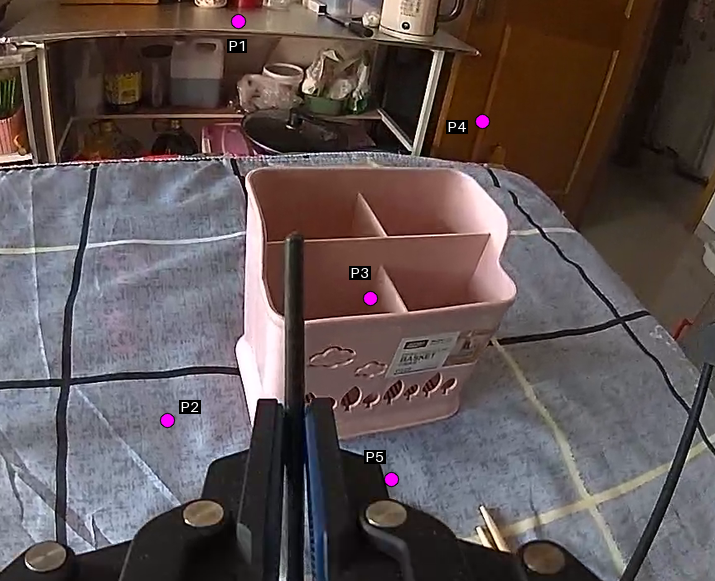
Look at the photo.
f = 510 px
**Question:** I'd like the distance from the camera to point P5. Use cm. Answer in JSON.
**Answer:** {"result_cm": 30.2}

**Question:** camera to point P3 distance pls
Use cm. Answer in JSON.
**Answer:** {"result_cm": 30.3}

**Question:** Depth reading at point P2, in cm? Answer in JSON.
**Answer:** {"result_cm": 29.9}

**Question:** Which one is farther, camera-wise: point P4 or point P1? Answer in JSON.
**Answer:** {"result": "point P4"}

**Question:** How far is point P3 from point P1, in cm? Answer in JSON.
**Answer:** {"result_cm": 111.4}

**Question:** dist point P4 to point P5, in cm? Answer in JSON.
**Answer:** {"result_cm": 146.0}

